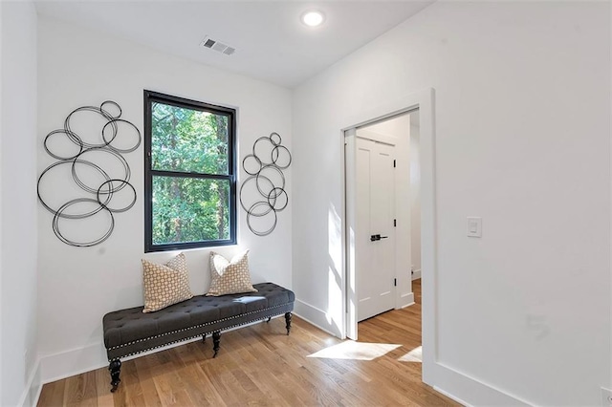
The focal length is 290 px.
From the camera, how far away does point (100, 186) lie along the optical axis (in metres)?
2.39

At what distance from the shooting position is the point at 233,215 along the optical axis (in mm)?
3195

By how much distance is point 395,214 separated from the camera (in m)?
3.75

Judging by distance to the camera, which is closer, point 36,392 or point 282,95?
point 36,392

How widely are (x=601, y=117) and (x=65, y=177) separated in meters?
3.45

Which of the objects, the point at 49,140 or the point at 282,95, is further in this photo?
the point at 282,95

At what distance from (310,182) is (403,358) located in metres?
1.95

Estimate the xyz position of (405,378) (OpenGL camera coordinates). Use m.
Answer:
(0.75, -1.32, -2.16)

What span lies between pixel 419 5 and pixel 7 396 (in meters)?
3.43

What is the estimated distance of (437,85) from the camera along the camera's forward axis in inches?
81.4

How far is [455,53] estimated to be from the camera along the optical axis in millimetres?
1968

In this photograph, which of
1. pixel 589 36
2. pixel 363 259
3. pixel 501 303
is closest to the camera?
pixel 589 36

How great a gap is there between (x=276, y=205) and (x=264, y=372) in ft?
5.83

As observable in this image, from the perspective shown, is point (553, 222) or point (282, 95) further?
point (282, 95)

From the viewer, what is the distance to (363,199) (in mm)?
3352

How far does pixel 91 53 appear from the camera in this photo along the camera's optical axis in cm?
238

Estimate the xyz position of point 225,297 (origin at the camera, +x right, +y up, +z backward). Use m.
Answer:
(-0.78, -0.90, -2.75)

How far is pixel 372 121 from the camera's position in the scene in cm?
258

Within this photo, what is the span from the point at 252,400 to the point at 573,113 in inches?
100

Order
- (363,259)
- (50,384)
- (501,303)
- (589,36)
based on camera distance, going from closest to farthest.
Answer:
(589,36) < (501,303) < (50,384) < (363,259)

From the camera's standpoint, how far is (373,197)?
11.4 feet

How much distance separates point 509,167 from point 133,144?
290cm

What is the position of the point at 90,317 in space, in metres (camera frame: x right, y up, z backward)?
(-1.75, -0.93, -2.33)
